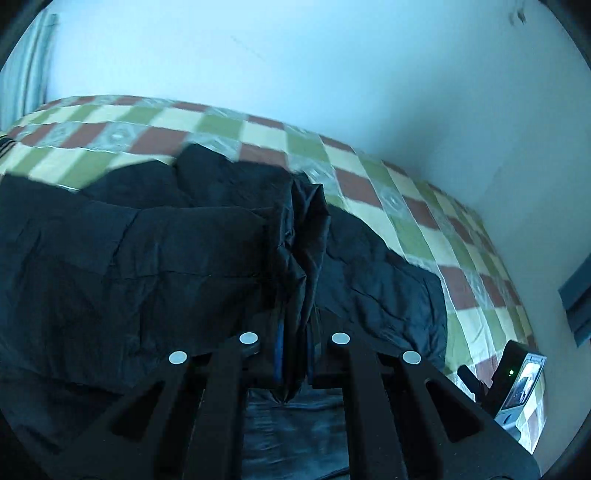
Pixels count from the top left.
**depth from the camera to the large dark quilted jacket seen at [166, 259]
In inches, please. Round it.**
7

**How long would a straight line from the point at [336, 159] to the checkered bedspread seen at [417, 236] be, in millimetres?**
255

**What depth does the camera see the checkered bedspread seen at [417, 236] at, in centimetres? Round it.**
42

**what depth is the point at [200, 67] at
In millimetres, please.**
419

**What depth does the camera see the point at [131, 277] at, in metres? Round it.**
0.15

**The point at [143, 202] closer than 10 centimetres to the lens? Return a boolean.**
False

